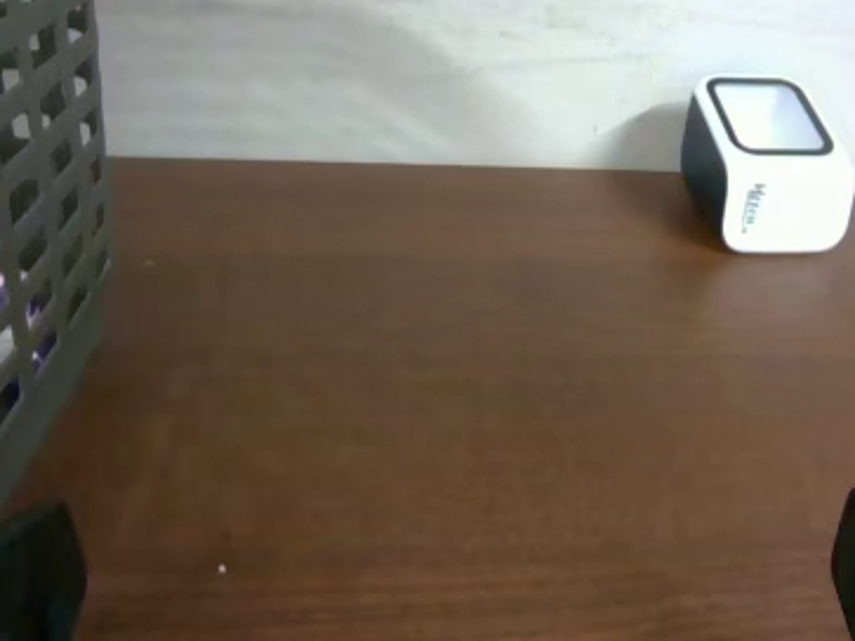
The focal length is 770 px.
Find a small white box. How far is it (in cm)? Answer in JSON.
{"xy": [769, 170], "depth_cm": 49.7}
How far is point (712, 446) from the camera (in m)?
0.36
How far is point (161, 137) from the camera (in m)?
0.61
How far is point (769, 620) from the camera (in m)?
0.28
